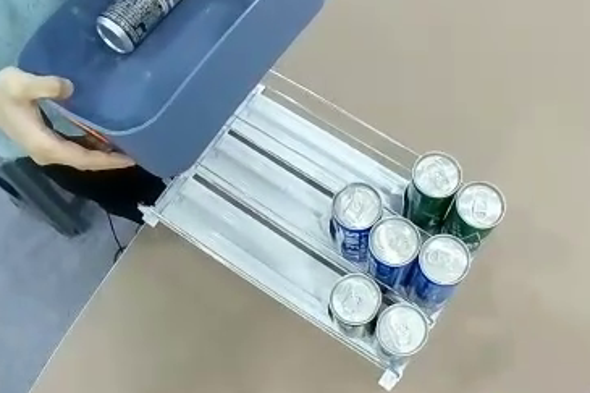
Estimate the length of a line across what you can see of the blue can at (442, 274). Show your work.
Real span ≈ 4.6 cm
Edge pixels: (416, 261), (457, 282)
Span in the image = √((457 - 416)² + (282 - 261)²) = 46 px
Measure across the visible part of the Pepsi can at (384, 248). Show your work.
Real span ≈ 4.7 cm
Edge pixels: (368, 241), (413, 260)
Span in the image = √((413 - 368)² + (260 - 241)²) = 49 px
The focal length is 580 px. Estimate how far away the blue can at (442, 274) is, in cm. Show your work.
Depth = focal length · real span / span in the image = 580 · 4.6 / 46 = 58.0 cm
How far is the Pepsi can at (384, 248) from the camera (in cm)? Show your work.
Depth = focal length · real span / span in the image = 580 · 4.7 / 49 = 55.6 cm
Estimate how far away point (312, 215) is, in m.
0.721
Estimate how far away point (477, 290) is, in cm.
69.6
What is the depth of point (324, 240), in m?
0.713
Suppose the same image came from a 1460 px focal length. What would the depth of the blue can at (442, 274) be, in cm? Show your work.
Depth = focal length · real span / span in the image = 1460 · 4.6 / 46 = 146.0 cm
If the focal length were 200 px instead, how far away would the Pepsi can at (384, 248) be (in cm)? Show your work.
Depth = focal length · real span / span in the image = 200 · 4.7 / 49 = 19.2 cm
